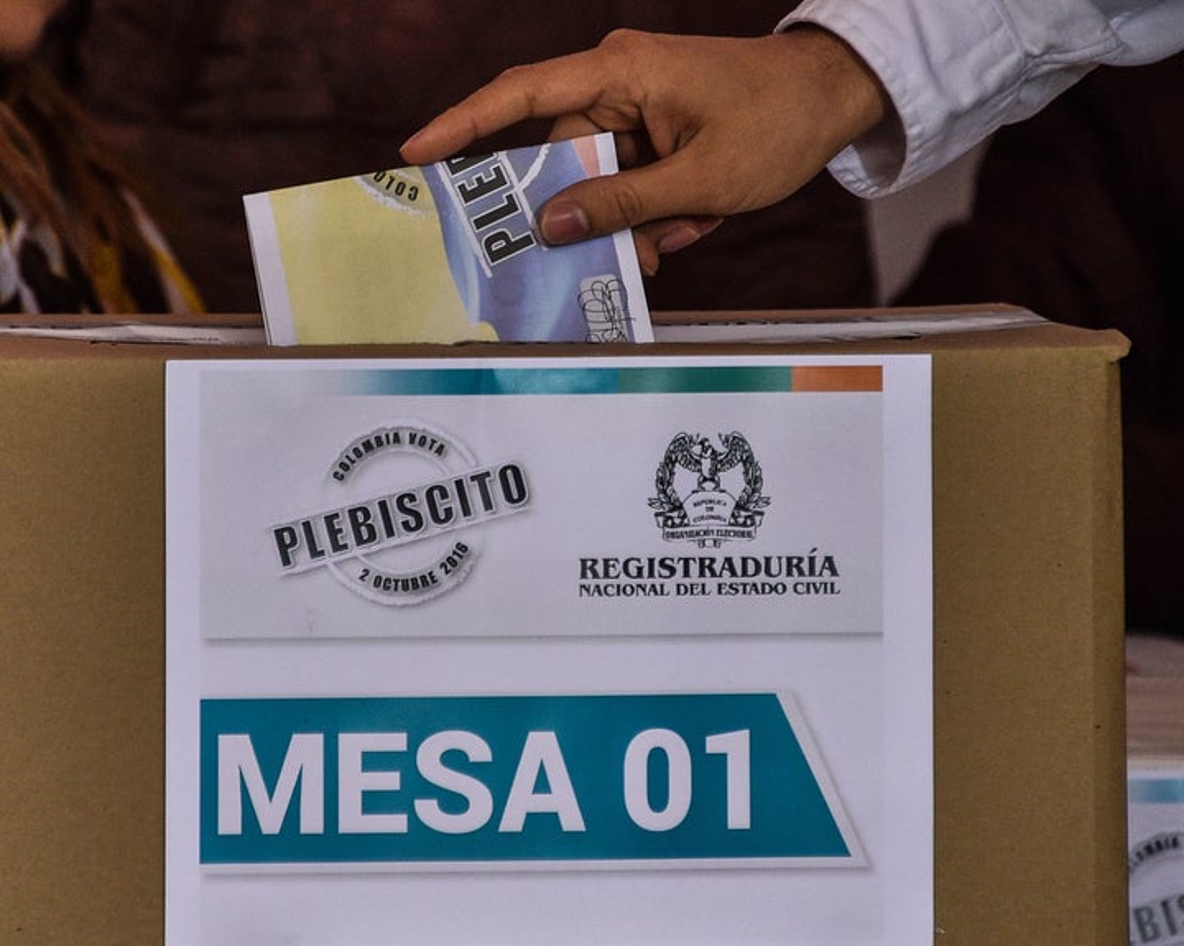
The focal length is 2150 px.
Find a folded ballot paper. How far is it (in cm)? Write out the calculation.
Position in the image: (444, 254)
Edges: (254, 254), (635, 254)
Size in pixels = 635 − 254 = 381 px
True size ≈ 10.3 cm
Depth = focal length × true size ÷ size in pixels = 2150 × 10.3 ÷ 381 = 58.1 cm
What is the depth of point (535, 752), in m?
0.525
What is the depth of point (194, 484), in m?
0.523
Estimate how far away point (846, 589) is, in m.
0.528
